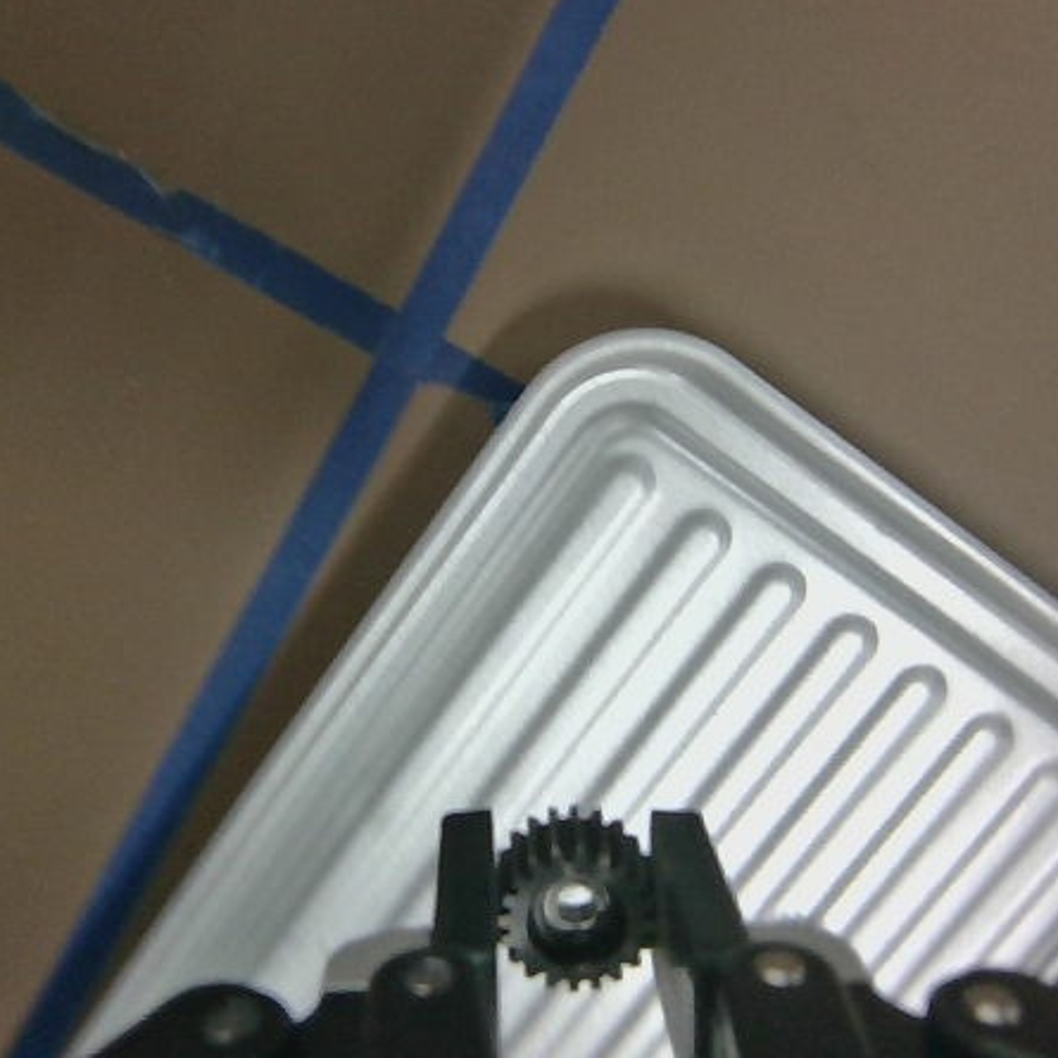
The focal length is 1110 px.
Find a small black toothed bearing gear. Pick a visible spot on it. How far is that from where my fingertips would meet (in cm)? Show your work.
Where the fingertips would meet: at (571, 885), depth: about 16.0 cm
Small black toothed bearing gear: at (576, 902), depth: about 14.0 cm
Forward = object depth - fingertip depth = 14.0 - 16.0 = -2.0 cm
Right of the fingertips: about -0.1 cm
Down from the fingertips: about -0.5 cm
Total distance = sqrt(forward^2 + right^2 + down^2) = sqrt((-2.0)^2 + (-0.1)^2 + (-0.5)^2) = 2.1 cm
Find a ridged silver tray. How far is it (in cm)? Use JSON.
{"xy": [671, 600], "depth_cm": 23.0}
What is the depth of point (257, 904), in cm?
24.0
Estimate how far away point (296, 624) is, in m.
0.23
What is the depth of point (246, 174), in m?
0.21
